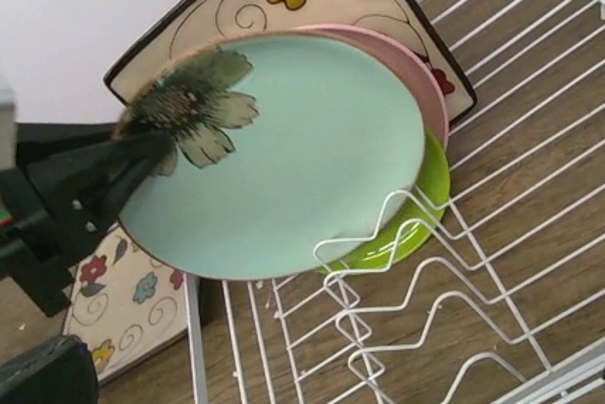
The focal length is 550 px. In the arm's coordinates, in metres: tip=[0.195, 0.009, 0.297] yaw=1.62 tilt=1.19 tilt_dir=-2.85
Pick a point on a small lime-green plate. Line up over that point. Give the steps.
Small lime-green plate: at (434, 175)
Going straight down, the gripper lands: below the image
Gap right in the image: about -0.065 m
Gap up in the image: about 0.225 m
Image right, in the arm's axes = (cos(yaw), sin(yaw)) = (cos(1.62), sin(1.62)) = (-0.049, 0.999)
Image up, in the arm's axes = (-sin(yaw), cos(yaw)) = (-0.999, -0.049)
Move = gap right * image right + gap up * image up = -0.065 * (-0.049, 0.999) + 0.225 * (-0.999, -0.049) = (-0.222, -0.076) m
Goal = tip + move = (0.195, 0.009) + (-0.222, -0.076) = (-0.027, -0.067) m
Distance to move = sqrt((-0.222)^2 + (-0.076)^2) = 0.235 m
Lined up to begin with (within 0.02 m)? 0.235 >= 0.02, so no
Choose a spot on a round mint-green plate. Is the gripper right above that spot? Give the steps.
Round mint-green plate: at (286, 170)
Going straight down, the gripper lands: below the image
Gap right in the image: about -0.132 m
Gap up in the image: about 0.195 m
Image right, in the arm's axes = (cos(yaw), sin(yaw)) = (cos(1.62), sin(1.62)) = (-0.049, 0.999)
Image up, in the arm's axes = (-sin(yaw), cos(yaw)) = (-0.999, -0.049)
Move = gap right * image right + gap up * image up = -0.132 * (-0.049, 0.999) + 0.195 * (-0.999, -0.049) = (-0.188, -0.141) m
Goal = tip + move = (0.195, 0.009) + (-0.188, -0.141) = (0.007, -0.132) m
Distance to move = sqrt((-0.188)^2 + (-0.141)^2) = 0.235 m
Lined up (within 0.02 m)? 0.235 >= 0.02, so no
